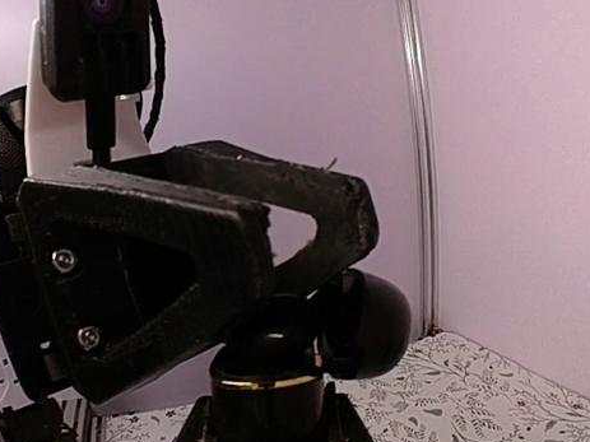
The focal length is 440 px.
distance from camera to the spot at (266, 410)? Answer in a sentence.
The photo places the spot at (266, 410) at a depth of 7.3 centimeters.
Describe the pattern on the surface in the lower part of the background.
The surface is white with a dark print of leafy sprigs and branches.
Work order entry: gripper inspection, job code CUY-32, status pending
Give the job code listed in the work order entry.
The job code is CUY-32.
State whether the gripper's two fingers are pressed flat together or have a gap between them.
Gap between them
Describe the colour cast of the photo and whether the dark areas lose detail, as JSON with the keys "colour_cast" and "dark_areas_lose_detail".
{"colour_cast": "pinkish purple", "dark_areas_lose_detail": true}
